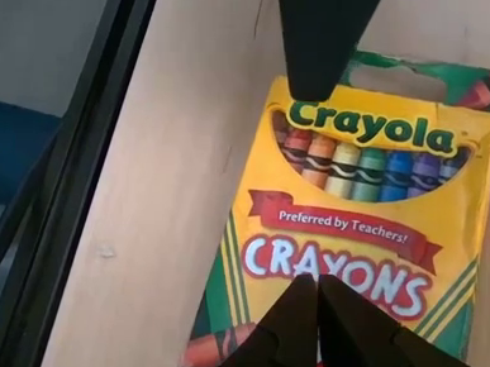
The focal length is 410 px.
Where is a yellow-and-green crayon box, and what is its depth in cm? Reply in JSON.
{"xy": [361, 200], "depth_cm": 11.7}
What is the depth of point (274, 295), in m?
0.114
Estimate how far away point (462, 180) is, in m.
0.115
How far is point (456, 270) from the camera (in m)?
0.110
